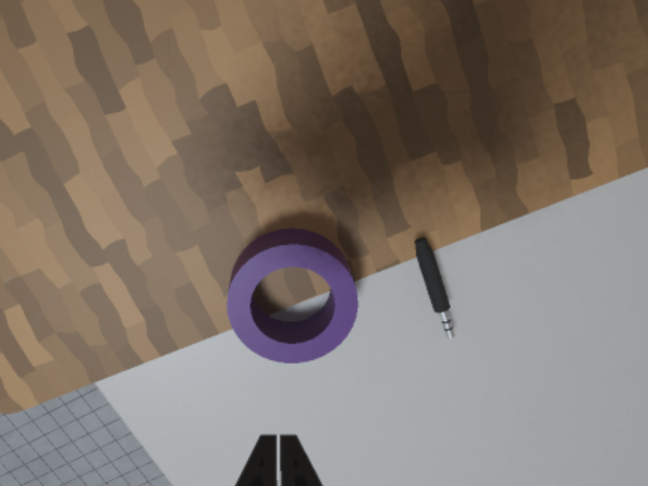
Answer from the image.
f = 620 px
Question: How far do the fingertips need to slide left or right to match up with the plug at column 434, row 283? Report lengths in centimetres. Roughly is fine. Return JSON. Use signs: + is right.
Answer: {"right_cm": 6}

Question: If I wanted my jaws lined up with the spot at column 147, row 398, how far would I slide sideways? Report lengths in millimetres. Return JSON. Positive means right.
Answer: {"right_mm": -57}

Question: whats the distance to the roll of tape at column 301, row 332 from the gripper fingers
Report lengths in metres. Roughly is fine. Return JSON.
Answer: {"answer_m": 0.09}

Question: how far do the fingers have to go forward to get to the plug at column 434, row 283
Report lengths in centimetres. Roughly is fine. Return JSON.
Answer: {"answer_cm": 9}

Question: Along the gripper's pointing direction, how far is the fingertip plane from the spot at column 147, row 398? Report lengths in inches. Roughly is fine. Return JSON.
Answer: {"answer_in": 4}

